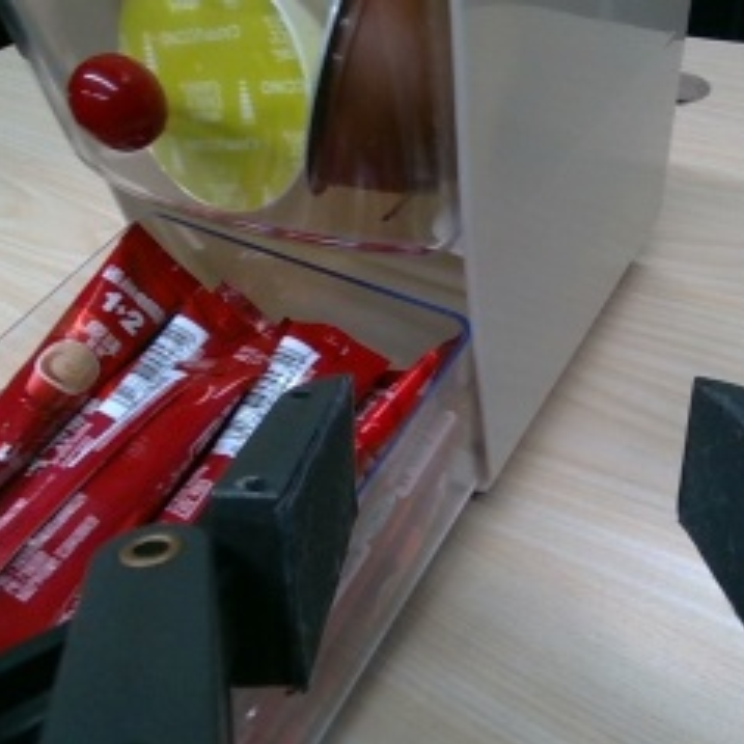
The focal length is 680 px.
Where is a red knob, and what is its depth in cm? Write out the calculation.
Pixel: (116, 98)
Edges: (87, 131), (147, 72)
Span in pixels = sqrt((147 - 87)^2 + (131 - 72)^2) = 84 px
Actual span ≈ 1.6 cm
Depth = focal length * actual span / span in pixels = 680 * 1.6 / 84 = 13.0 cm
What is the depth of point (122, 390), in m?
0.175
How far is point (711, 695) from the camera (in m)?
0.175
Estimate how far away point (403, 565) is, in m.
0.172
